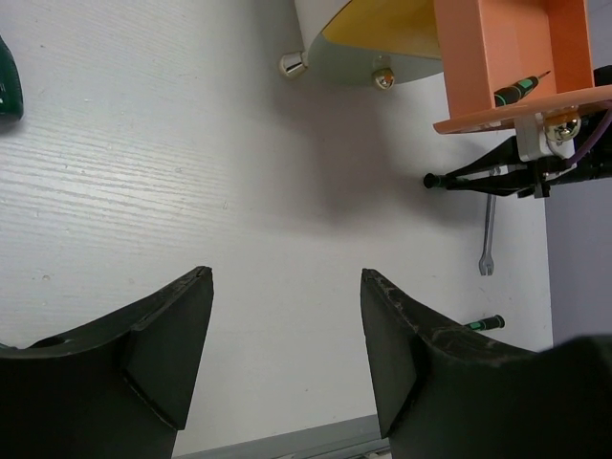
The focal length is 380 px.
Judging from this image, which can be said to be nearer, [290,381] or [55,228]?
[55,228]

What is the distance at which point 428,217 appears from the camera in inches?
19.51

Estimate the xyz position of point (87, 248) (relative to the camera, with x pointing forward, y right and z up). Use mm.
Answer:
(266, -151, -11)

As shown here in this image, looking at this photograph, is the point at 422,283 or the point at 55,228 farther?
the point at 422,283

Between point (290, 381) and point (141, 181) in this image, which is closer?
point (141, 181)

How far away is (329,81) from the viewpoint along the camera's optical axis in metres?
0.415

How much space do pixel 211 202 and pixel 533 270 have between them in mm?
594

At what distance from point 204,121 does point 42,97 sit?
0.386ft

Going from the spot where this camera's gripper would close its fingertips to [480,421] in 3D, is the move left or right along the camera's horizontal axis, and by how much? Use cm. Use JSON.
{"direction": "right", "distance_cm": 3.2}

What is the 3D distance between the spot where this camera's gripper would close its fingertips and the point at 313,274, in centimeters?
23.1

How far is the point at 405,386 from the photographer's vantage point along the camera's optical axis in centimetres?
8.3

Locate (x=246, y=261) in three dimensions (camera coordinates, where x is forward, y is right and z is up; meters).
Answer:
(0.337, -0.047, -0.025)

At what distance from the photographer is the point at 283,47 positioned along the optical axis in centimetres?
38.4

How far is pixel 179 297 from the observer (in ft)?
0.361

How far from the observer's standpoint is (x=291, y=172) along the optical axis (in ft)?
1.229

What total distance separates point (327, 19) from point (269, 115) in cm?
11.1

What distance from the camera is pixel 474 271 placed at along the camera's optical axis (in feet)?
1.791

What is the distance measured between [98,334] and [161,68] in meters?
0.287

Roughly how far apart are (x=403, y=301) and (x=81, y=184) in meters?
0.253

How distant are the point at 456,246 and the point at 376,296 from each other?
45.7 centimetres

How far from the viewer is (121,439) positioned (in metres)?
0.078

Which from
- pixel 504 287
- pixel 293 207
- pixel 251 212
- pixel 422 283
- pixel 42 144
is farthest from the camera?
pixel 504 287

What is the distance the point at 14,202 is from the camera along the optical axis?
24.4 centimetres

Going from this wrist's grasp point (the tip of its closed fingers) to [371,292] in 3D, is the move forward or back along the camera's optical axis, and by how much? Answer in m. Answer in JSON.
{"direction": "back", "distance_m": 0.027}

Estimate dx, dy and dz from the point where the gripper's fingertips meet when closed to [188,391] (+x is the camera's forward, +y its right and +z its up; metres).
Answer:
(-0.030, -0.030, -0.034)

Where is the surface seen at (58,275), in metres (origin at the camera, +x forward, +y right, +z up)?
(0.254, -0.164, -0.029)

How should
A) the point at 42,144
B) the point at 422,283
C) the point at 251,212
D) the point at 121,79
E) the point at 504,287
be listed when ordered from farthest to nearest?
the point at 504,287 → the point at 422,283 → the point at 251,212 → the point at 121,79 → the point at 42,144
